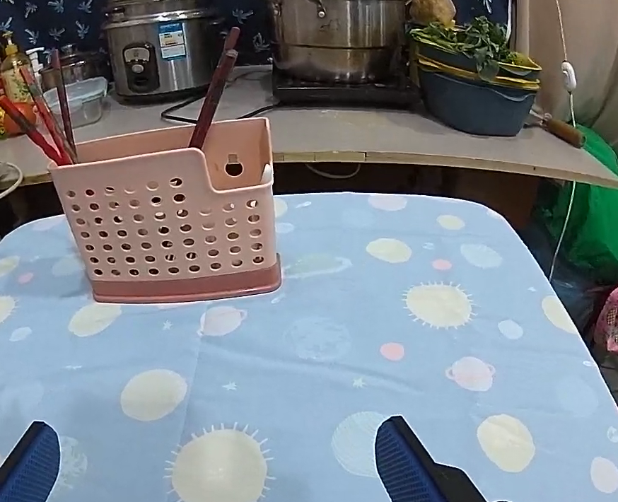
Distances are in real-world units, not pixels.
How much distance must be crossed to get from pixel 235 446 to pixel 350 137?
19.83 inches

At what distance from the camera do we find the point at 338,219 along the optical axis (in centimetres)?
50.6

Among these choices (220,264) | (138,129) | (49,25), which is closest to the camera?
(220,264)

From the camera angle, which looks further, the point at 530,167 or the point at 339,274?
the point at 530,167

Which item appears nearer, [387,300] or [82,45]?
[387,300]

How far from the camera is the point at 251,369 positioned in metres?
0.32

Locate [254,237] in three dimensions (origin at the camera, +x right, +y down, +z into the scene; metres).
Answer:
(-0.046, -0.012, 0.369)

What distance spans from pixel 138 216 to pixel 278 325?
14.8 centimetres

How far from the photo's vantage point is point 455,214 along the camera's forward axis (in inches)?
20.75

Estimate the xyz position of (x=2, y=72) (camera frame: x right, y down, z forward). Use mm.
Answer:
(-707, -472, 814)

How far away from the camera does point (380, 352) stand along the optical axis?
0.33 m

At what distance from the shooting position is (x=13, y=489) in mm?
63

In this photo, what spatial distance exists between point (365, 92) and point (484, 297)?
493 mm

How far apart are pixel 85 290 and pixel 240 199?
196 millimetres

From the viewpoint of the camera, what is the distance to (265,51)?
1.10 meters

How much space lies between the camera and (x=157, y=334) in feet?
1.14

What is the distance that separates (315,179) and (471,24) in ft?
1.25

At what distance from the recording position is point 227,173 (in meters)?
0.39

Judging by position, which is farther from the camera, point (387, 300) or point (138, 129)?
point (138, 129)

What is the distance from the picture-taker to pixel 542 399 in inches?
11.60

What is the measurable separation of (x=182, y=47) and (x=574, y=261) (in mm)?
912

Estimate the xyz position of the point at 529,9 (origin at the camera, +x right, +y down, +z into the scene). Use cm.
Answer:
(57.4, -60.4, 86.9)

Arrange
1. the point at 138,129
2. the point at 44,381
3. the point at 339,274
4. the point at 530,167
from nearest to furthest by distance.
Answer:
the point at 44,381 < the point at 339,274 < the point at 530,167 < the point at 138,129
